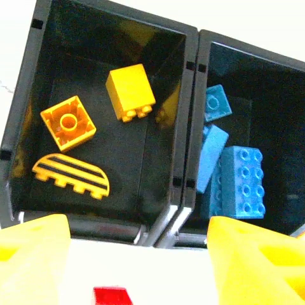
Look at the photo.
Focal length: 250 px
* **the orange square brick located at (x=67, y=122) depth along approach from the jaw tips (mm):** 119
* **lateral and vertical fingertip move to the yellow block located at (x=131, y=92) (mm):** left 8; up 9
* **L/R offset from the jaws to the orange square brick located at (x=67, y=122) (mm):** left 59
